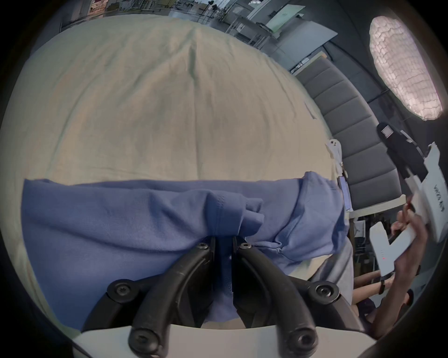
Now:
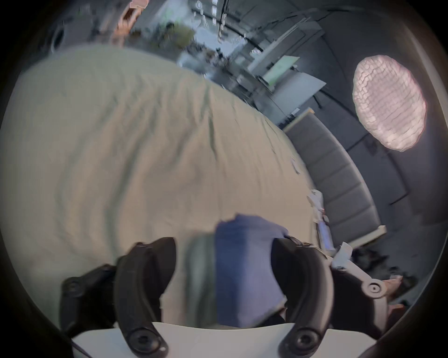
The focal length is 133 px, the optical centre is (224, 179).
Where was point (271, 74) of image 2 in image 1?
[275, 21]
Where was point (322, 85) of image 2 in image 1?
[333, 36]
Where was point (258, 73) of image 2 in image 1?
[260, 20]
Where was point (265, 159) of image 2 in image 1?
[272, 93]
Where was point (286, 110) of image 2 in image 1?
[294, 57]
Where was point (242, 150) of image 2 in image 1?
[239, 79]
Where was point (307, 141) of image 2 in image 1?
[322, 85]
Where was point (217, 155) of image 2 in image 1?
[199, 80]
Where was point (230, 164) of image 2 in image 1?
[220, 91]
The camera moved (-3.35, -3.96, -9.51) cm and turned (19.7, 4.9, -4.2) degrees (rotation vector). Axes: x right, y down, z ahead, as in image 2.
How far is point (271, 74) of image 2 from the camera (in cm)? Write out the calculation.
Match in image 1: (275, 21)
Lens distortion: too large to triangulate
Estimated depth ≈ 303.7 cm
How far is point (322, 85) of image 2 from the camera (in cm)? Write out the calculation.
Match in image 1: (333, 36)
Lens distortion: too large to triangulate
Estimated depth ≈ 173.0 cm
